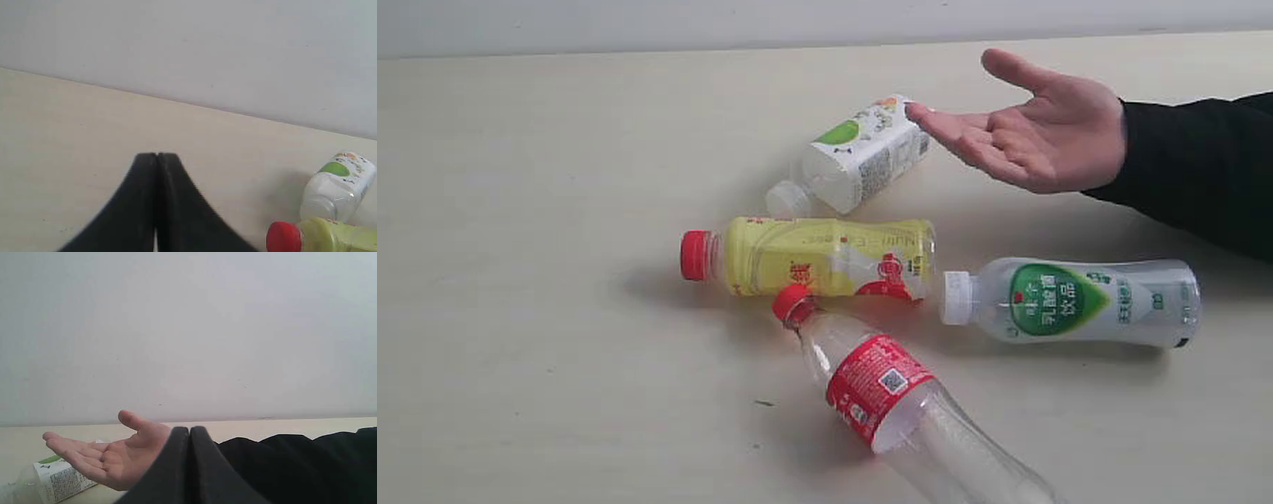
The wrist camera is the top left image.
1. Along the direction of approach, how far does the yellow bottle near x=336, y=248 lie ahead of the tips in centimeters? Just the number.
17.3
2. sideways offset the yellow bottle near x=336, y=248 vs gripper
Use centimeters. Just the number. Count right as positive.
16.9
